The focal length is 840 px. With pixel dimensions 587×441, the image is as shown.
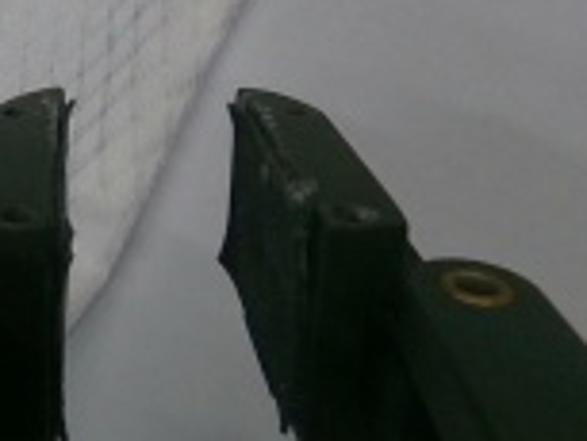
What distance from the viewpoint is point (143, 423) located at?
0.452 ft

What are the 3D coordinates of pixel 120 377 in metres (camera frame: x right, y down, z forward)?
(-0.029, 0.026, 0.141)

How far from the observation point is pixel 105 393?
0.458 ft

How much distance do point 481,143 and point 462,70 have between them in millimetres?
14

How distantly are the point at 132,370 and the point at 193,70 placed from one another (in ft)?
0.19

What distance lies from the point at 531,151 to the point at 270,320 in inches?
2.93

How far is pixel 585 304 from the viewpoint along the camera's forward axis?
0.14m

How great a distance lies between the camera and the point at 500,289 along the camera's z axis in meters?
0.08

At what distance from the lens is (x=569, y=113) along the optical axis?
0.15 metres

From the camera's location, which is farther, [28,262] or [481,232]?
[481,232]

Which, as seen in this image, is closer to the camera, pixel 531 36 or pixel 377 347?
pixel 377 347

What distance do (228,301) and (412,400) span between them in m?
0.07

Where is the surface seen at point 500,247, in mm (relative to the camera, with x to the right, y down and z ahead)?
(31, 4, 144)

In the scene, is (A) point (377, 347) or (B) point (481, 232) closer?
(A) point (377, 347)

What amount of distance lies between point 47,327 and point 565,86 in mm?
106

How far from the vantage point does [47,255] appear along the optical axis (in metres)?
0.07

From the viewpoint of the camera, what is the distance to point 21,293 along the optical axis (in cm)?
7.5

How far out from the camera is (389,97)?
0.505 feet

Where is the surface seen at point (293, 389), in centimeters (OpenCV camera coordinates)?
(-0.1, 1.6, 8.4)

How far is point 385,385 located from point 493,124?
0.08 m

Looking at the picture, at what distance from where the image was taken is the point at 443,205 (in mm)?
147
